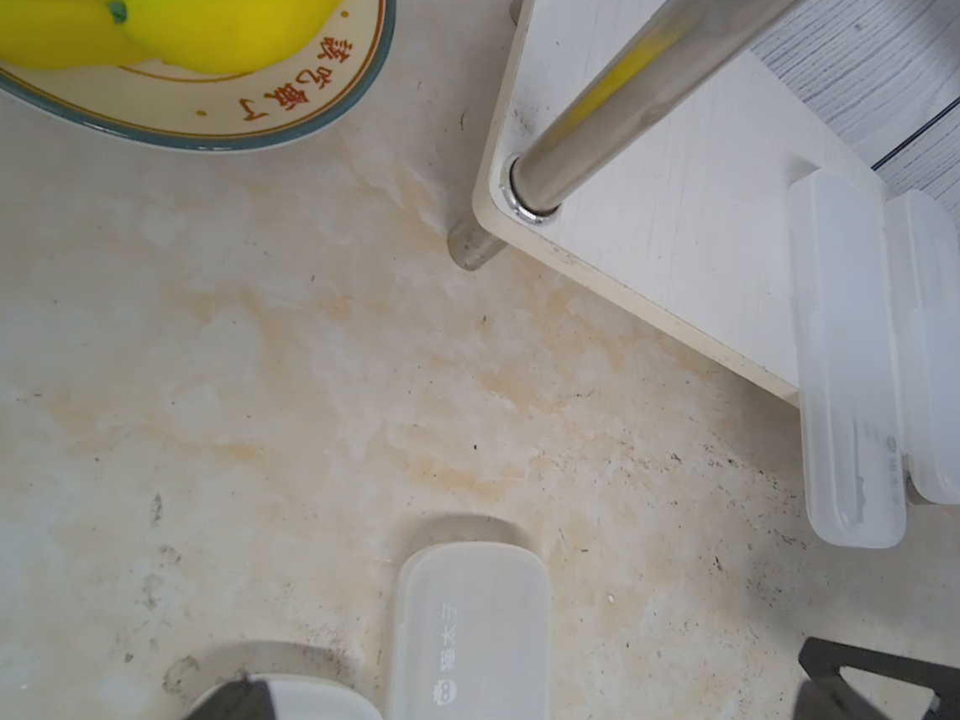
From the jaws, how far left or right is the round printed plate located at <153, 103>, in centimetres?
Should be 14.1 centimetres to the left.
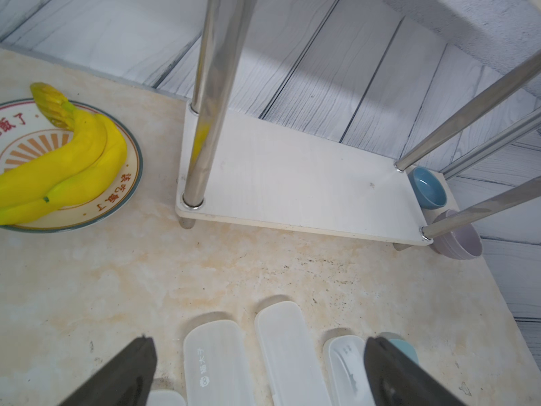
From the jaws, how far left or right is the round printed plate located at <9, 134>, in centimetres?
Should be 31.5 centimetres to the left.
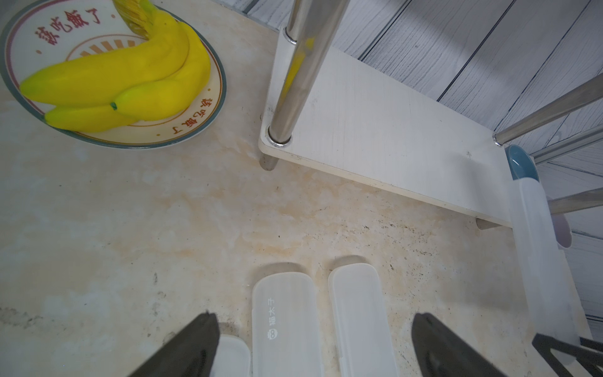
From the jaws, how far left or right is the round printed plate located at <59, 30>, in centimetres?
Should be 26.9 centimetres to the left.
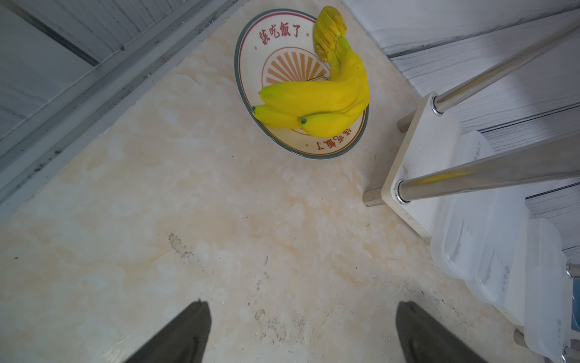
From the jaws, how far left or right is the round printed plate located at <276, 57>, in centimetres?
Should be 2.7 centimetres to the left.
